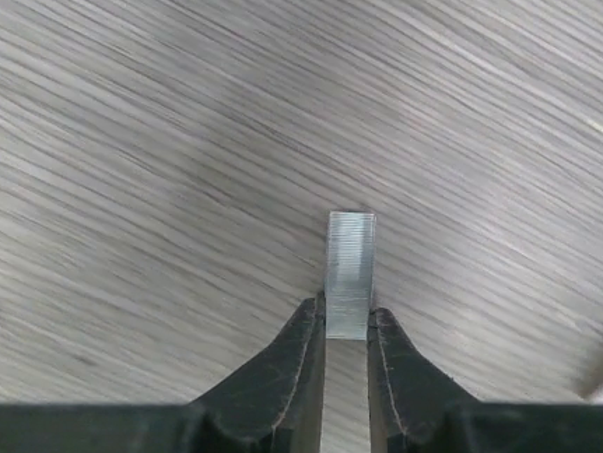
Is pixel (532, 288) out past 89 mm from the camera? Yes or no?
yes
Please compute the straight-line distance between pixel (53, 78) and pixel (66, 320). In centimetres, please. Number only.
6.4
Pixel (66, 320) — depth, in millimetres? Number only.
156
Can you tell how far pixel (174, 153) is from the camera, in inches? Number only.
5.8
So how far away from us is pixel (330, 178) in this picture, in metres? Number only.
0.147
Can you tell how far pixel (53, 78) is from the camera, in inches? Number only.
5.7
